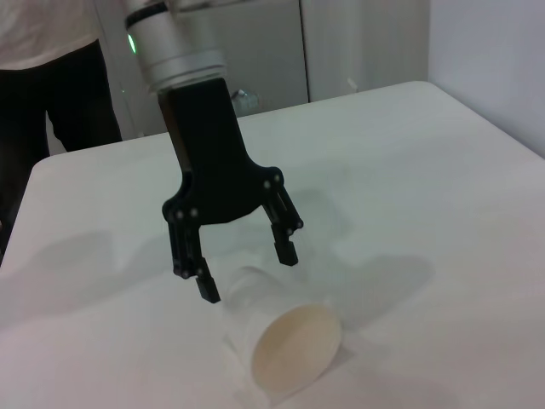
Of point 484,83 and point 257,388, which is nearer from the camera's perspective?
point 257,388

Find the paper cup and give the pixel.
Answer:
(285, 336)

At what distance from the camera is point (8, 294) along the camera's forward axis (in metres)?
0.497

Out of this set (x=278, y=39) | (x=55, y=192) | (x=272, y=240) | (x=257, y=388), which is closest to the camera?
(x=257, y=388)

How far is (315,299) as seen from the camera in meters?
0.453

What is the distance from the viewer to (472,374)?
37.6 cm

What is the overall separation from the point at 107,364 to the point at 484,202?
1.308 ft

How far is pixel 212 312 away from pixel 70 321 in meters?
0.127

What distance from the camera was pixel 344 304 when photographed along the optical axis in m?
0.444

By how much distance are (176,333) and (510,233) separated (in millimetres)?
327

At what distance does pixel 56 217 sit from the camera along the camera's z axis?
59.9cm

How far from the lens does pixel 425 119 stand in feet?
2.354

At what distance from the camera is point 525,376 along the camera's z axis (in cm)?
37.2

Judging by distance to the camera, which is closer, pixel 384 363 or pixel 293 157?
pixel 384 363

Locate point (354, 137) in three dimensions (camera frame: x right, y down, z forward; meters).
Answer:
(0.103, -0.092, 0.694)

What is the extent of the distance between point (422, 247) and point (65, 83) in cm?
94.4

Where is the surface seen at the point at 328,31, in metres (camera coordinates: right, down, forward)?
(0.169, -0.589, 1.757)

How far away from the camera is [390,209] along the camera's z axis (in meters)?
0.552
